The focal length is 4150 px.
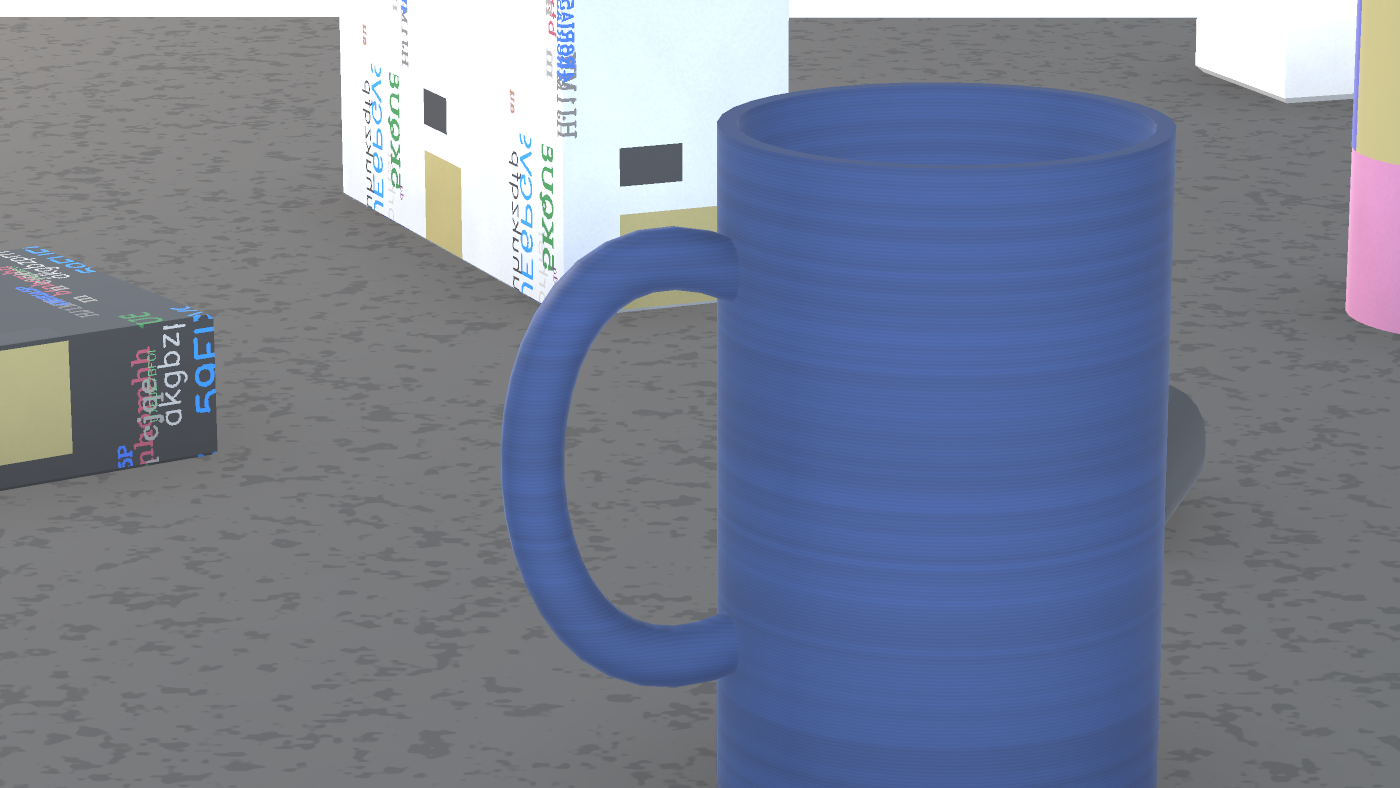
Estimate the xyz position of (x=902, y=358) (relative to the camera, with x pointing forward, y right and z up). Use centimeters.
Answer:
(62.3, 3.0, 0.5)

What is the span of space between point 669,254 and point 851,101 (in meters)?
0.058

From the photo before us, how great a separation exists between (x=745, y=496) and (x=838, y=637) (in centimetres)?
2.7

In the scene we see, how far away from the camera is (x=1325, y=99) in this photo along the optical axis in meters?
1.260

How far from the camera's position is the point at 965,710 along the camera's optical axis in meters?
0.637

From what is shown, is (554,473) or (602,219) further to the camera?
(602,219)

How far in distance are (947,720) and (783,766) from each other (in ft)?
0.096

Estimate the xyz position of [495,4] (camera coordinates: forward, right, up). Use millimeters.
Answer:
(1006, -50, 94)

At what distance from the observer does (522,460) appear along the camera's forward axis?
63.8cm

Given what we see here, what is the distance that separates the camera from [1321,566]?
2.597 feet

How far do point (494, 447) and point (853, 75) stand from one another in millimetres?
452

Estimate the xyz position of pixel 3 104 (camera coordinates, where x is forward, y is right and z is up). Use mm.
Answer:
(1255, -211, 88)

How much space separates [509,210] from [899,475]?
0.396 metres

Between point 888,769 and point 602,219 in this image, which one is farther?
point 602,219

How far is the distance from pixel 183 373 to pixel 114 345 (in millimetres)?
18

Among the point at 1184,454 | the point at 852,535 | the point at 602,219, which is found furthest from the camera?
the point at 602,219

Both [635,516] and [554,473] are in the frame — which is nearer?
[554,473]

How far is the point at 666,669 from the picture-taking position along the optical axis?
2.142 ft

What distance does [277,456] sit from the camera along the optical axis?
868 mm

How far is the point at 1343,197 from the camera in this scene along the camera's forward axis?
112.2 cm

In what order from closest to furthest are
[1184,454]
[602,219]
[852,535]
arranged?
[852,535], [1184,454], [602,219]

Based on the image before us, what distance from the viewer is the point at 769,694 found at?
25.58 inches

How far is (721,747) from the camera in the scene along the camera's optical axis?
2.194 ft
